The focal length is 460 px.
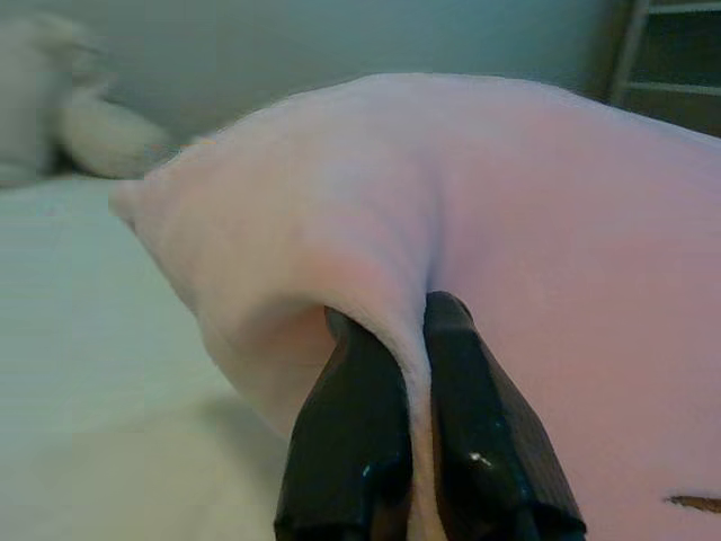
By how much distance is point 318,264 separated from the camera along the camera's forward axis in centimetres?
7.8

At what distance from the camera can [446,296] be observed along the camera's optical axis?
0.273ft

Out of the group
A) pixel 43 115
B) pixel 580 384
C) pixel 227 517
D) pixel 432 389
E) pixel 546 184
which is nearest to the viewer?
pixel 432 389

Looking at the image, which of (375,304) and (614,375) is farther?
(614,375)

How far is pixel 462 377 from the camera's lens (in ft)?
0.213

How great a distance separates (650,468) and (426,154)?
0.306 ft

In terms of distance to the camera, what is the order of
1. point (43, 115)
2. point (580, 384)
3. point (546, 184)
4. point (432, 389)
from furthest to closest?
point (43, 115) → point (546, 184) → point (580, 384) → point (432, 389)

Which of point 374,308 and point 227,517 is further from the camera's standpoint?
point 227,517

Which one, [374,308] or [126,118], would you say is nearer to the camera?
[374,308]

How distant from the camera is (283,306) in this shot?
0.090 metres

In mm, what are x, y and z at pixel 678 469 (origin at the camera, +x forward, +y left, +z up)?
(83, -57, -36)

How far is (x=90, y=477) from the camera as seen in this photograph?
0.955ft

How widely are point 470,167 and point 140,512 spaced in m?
0.275

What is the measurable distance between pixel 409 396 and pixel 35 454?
34.3 cm

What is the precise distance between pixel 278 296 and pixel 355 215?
0.022 meters

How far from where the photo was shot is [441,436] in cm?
6.1

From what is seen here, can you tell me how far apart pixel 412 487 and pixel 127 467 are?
30.4 cm

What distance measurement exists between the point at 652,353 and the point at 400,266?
0.220 ft

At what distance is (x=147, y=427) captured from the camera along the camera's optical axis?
33.1 centimetres

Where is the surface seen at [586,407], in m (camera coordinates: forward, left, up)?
(0.090, -0.044, -0.027)

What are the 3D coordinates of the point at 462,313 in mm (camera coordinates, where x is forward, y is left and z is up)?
(78, -17, -7)

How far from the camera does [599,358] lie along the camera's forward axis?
0.101 m

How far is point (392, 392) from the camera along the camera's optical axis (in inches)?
2.48
